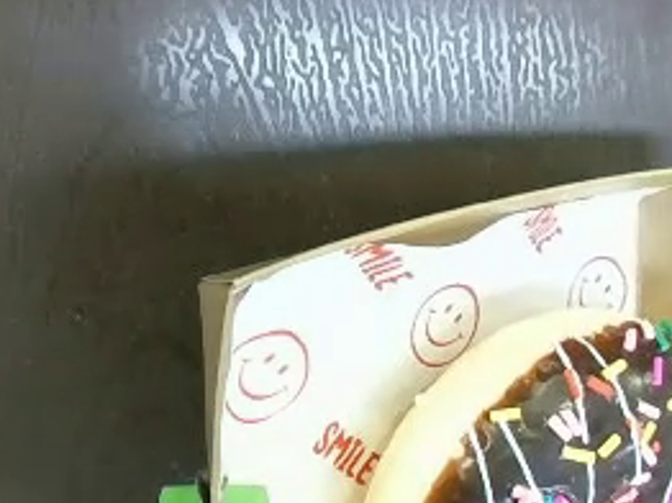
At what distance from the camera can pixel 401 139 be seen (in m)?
0.204

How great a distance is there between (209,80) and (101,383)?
7.2 centimetres

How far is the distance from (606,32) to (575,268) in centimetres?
5.9

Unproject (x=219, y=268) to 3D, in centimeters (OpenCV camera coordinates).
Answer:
(-2.6, 0.4, 20.3)

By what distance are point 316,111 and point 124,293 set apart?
0.058 m

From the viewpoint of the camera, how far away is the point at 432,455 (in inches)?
6.39

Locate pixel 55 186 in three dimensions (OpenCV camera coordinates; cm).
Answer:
(-6.0, -1.4, 19.2)

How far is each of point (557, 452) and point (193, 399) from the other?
8.6 cm

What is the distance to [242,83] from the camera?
0.194 m

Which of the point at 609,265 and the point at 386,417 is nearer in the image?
the point at 386,417

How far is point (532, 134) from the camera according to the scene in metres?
0.210

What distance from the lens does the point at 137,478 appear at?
0.698 feet

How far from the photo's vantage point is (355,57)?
19.7 cm

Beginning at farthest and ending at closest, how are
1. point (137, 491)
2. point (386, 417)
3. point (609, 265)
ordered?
point (137, 491), point (609, 265), point (386, 417)

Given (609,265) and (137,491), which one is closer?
(609,265)

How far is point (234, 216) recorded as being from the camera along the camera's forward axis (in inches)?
7.91

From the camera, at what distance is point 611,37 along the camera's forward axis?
8.19 inches
